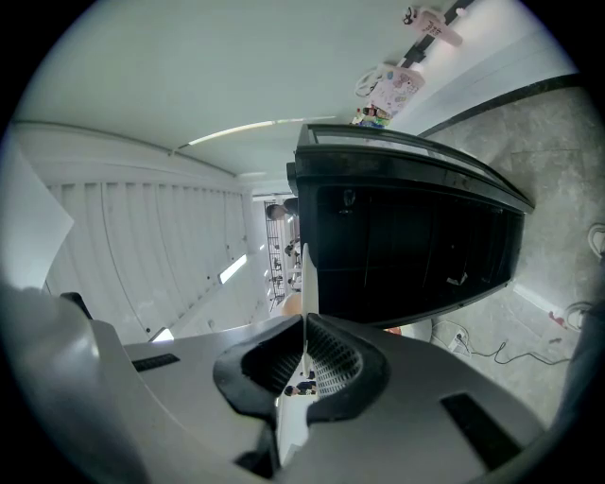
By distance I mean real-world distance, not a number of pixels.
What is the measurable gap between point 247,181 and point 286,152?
150.6 cm

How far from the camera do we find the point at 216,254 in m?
2.821

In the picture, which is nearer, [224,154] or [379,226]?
[379,226]

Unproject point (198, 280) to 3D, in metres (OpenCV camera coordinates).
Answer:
(-1.955, 0.684, 2.167)

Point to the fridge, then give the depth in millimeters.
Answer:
(406,236), 386 millimeters

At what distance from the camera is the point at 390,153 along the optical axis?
0.189 m

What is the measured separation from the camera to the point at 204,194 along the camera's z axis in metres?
2.383

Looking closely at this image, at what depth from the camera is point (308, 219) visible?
27.0cm

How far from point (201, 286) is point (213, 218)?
141.8 cm

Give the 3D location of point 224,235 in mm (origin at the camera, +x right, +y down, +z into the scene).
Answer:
(-1957, -164, 3140)

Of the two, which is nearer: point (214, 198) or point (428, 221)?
point (428, 221)

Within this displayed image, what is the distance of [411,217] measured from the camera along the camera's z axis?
372mm

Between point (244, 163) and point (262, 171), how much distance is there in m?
0.699

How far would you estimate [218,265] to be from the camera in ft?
9.381

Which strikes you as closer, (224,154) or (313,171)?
(313,171)

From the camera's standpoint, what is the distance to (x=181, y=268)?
1793 millimetres

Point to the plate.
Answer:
[303,293]

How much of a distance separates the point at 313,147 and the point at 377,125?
4.212 ft

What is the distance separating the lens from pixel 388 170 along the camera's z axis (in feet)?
0.671
